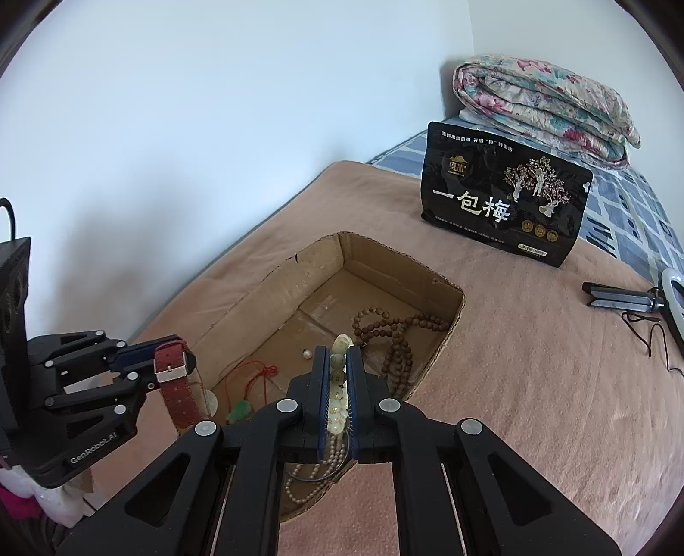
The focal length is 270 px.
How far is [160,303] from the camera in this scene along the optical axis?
35.4 centimetres

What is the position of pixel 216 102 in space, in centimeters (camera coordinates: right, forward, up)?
(-18.2, 29.3, 25.8)

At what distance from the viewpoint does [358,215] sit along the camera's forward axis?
0.419 meters

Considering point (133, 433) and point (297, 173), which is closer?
point (133, 433)

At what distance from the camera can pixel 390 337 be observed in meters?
0.261

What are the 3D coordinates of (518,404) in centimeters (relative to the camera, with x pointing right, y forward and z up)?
(17.2, 19.3, -12.0)

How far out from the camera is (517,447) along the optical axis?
165mm

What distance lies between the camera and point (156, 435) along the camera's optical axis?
214mm

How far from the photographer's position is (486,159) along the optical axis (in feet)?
0.914

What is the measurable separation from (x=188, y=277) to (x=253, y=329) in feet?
0.665

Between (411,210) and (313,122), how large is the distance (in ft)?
0.838

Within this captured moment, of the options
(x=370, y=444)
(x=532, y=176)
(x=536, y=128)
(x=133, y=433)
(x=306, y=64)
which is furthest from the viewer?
(x=536, y=128)

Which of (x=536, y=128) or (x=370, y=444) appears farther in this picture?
(x=536, y=128)

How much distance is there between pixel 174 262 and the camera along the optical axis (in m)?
0.354

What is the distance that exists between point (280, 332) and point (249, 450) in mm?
240

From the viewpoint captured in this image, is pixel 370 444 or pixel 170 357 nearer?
pixel 370 444

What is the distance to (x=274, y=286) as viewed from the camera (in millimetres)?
273

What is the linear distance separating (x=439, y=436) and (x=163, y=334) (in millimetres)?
375

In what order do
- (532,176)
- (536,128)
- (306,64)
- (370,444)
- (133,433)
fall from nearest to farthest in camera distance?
(370,444), (133,433), (532,176), (306,64), (536,128)

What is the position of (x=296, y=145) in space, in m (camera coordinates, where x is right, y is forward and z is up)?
(-0.083, 0.444, 0.246)

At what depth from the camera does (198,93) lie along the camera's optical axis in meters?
0.265

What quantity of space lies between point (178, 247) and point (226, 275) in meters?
0.093

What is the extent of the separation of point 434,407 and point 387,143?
65.3 centimetres
